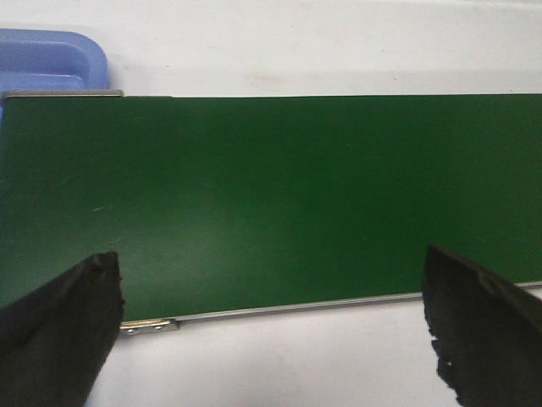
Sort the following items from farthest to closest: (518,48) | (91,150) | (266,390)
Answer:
(518,48) → (266,390) → (91,150)

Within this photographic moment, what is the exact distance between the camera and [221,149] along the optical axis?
0.935ft

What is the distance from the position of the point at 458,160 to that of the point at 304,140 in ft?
0.383

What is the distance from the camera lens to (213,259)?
0.258 m

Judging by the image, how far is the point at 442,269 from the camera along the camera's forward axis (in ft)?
0.331

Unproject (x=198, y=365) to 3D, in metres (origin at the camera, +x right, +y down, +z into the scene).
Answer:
(-0.052, 0.128, 0.296)

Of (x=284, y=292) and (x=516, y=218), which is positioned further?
(x=516, y=218)

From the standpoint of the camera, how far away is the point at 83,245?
25.0cm

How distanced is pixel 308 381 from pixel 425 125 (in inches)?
8.19

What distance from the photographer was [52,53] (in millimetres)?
342

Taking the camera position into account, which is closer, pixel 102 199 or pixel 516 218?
pixel 102 199

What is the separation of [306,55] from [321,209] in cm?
18.9

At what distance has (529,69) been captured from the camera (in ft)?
1.423

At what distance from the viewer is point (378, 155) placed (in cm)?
30.2

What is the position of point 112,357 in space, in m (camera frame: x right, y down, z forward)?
(-0.111, 0.120, 0.290)

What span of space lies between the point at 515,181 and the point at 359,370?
18.1 centimetres

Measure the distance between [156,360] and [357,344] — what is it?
0.148 m

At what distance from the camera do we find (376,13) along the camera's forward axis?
43.5 cm

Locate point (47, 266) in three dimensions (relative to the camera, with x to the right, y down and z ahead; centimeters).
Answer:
(-13.1, 4.8, 24.3)

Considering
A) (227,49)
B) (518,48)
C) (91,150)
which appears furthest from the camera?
(518,48)

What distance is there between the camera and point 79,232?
252 mm

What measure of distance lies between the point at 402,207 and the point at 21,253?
9.55 inches

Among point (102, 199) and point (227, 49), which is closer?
point (102, 199)
